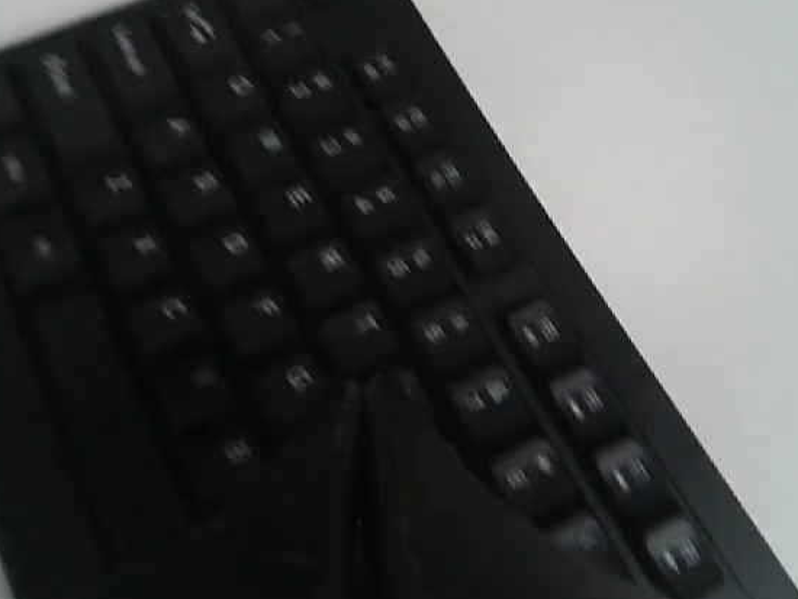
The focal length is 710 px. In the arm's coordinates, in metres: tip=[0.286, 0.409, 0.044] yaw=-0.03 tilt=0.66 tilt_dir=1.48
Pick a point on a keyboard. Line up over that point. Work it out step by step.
Keyboard: pixel (228, 195)
Spot straight below the gripper: (346, 472)
Gap right in the picture ≈ -0.029 m
Gap up in the picture ≈ 0.065 m
Picture right, in the arm's axes = (cos(yaw), sin(yaw)) = (cos(-0.03), sin(-0.03)) = (1.000, -0.030)
Picture up, in the arm's axes = (-sin(yaw), cos(yaw)) = (0.030, 1.000)
Move = gap right × picture right + gap up × picture up = -0.029 × (1.000, -0.030) + 0.065 × (0.030, 1.000) = (-0.027, 0.066) m
New position = tip + move = (0.286, 0.409) + (-0.027, 0.066) = (0.259, 0.475) m
Length of the move = √((-0.027)² + 0.066²) = 0.071 m
Lined up before moving (within 0.02 m)? 0.071 ≥ 0.02, so no
